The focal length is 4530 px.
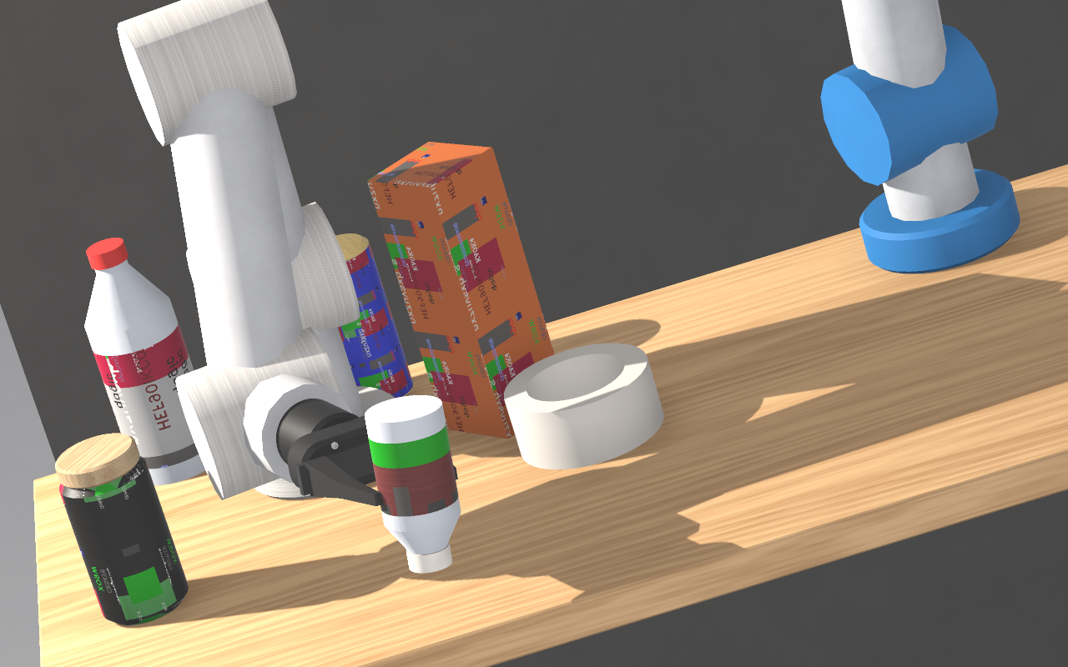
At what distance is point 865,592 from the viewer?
4076 millimetres

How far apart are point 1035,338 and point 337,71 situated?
768 millimetres

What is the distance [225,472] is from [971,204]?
0.652 m

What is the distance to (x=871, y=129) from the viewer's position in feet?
11.378

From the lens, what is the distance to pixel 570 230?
391.8 centimetres

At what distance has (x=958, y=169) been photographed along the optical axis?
11.493 ft

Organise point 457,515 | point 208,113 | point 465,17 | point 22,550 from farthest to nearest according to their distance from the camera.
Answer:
point 22,550, point 465,17, point 208,113, point 457,515

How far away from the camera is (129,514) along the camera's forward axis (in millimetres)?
3278

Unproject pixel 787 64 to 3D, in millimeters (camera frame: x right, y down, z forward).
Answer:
(217, -231, 3887)

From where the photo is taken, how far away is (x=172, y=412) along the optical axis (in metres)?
3.515

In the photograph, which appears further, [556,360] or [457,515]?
[556,360]

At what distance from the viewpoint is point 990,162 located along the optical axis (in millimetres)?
3942

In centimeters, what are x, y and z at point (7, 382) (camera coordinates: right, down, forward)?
(-67.8, 6.3, 583.0)

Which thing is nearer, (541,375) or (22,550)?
(541,375)

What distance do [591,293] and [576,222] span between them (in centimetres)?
6.7

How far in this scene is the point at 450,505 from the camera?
10.073 feet

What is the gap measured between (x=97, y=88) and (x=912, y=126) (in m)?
0.752
